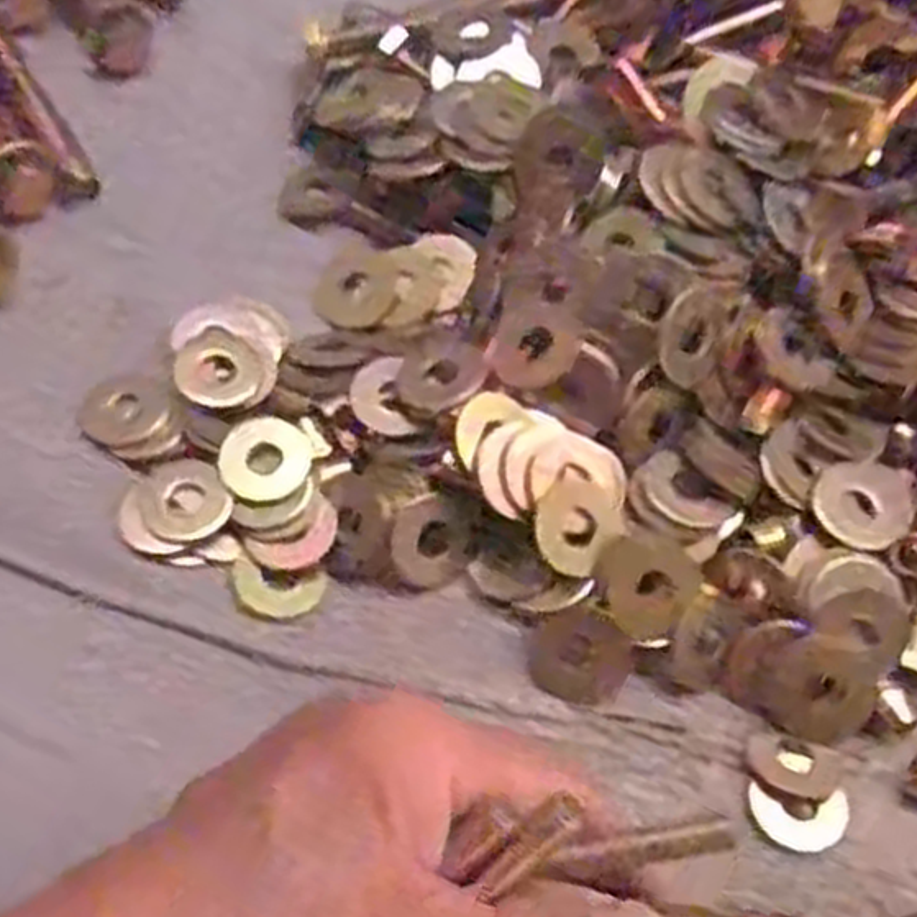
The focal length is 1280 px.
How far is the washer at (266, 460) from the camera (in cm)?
29.4
